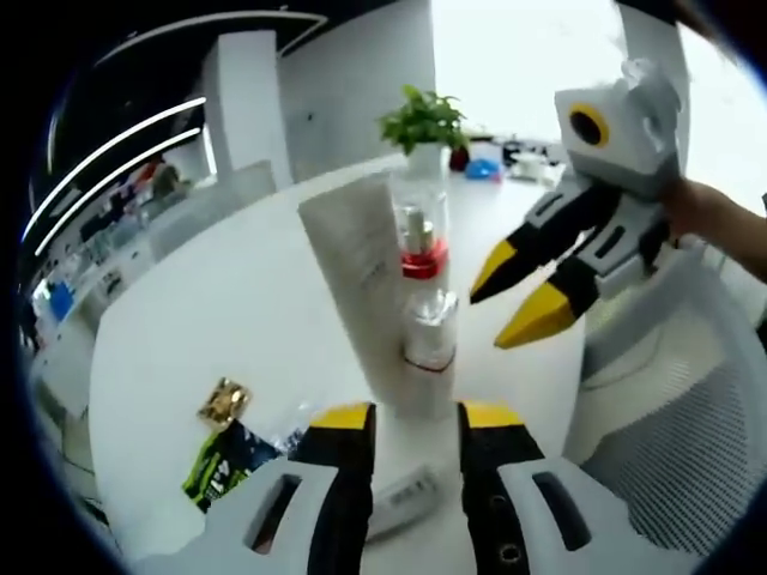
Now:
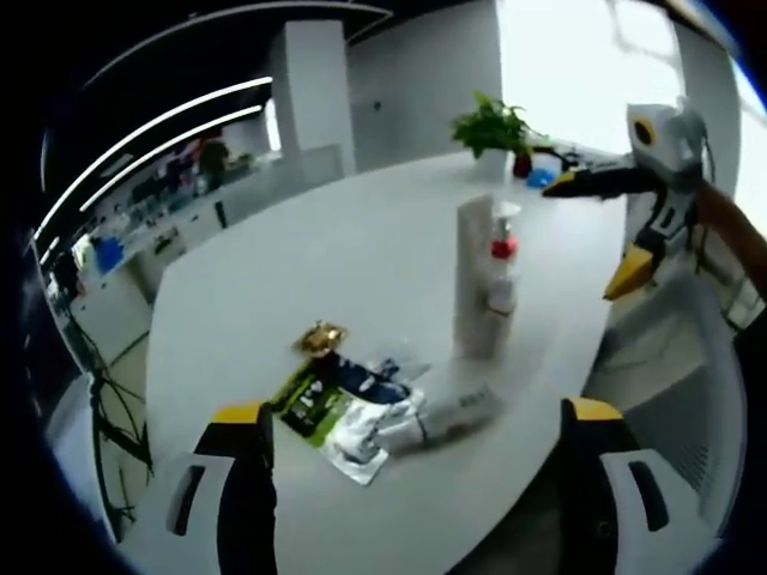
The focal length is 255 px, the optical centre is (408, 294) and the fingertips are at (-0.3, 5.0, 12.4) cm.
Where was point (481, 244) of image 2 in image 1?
[375, 264]
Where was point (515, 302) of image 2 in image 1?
[453, 345]
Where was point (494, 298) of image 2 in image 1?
[418, 346]
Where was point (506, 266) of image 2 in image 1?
[432, 293]
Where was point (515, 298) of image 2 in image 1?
[452, 339]
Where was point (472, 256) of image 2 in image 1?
[360, 284]
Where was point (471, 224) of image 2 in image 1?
[336, 228]
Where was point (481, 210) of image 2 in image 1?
[361, 201]
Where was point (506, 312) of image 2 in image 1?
[440, 367]
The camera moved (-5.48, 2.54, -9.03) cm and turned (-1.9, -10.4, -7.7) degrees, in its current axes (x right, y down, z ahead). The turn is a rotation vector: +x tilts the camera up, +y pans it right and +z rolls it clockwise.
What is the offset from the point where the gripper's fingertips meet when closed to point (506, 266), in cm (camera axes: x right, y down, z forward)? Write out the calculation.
Match in image 1: (432, 293)
Lens distortion: too large to triangulate
Depth by eye ≈ 23.4 cm
Right of the camera ≈ 9.5 cm
Down from the camera ≈ -2.7 cm
Offset = (right, down, depth) - fingertips = (9.5, -2.7, 23.4) - (-0.3, 5.0, 12.4) = (9.8, -7.7, 11.0) cm
Between the fingers? no
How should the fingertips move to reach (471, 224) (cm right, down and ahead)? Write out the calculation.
Match in image 1: (336, 228)
Lens distortion: small
Corrected for the turn = (336, 228) rotated by (1.9, 10.4, 7.7) degrees = (393, 215)
Parallax in x = 393 - 471 = -78 px
Pixels from centre = 393 - 408 = -15 px
Depth = (focal length × move right - pixels from centre × move ahead) / parallax = (255 × (-5.48) - (-15) × (-9.03)) / (-78) = (-1397.4 - 135.45) / (-78) = -1532.85 / (-78) = 19.7 cm
Right of the camera ≈ 5.1 cm
Down from the camera ≈ -5.7 cm
Offset = (right, down, depth) - fingertips = (5.1, -5.7, 19.7) - (-0.3, 5.0, 12.4) = (5.4, -10.7, 7.3) cm
Between the fingers? no
